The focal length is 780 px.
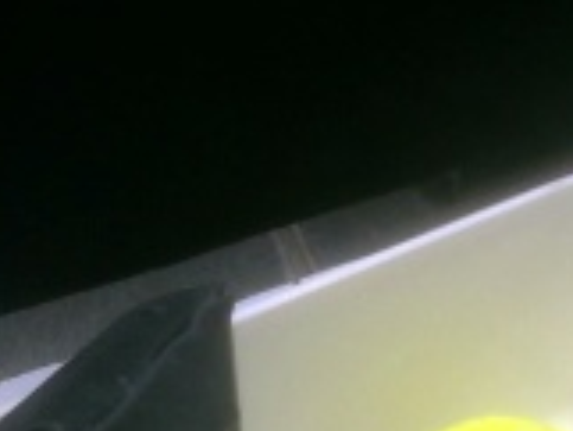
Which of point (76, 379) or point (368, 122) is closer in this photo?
point (76, 379)

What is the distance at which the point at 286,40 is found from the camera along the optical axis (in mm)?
1132

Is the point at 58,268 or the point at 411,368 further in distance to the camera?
the point at 58,268

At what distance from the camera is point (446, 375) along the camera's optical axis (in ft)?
0.711

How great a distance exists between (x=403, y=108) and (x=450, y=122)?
0.089m

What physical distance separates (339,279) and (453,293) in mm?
34

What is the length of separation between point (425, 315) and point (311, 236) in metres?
1.334

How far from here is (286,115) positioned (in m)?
1.199

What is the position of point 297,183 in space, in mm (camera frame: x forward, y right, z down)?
(1275, 23, -50)

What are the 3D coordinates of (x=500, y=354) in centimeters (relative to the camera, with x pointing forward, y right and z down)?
(21.8, 6.2, 4.1)

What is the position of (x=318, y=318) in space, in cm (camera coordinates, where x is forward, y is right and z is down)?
(19.4, 0.8, 2.6)

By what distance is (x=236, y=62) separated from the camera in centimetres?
113.5

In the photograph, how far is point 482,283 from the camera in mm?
204

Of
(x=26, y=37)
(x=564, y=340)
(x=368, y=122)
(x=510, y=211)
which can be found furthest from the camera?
(x=368, y=122)

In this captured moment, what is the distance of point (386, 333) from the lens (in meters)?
0.202

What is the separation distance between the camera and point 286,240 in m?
1.567

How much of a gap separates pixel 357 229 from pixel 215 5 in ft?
1.901

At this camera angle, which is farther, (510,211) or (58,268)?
(58,268)

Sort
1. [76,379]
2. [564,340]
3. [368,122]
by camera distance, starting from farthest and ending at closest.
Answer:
1. [368,122]
2. [564,340]
3. [76,379]

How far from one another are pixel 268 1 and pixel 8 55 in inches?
12.92

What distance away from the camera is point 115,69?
3.654 ft

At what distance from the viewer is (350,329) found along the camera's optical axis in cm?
19.8

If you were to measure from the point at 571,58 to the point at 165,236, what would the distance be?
713 millimetres
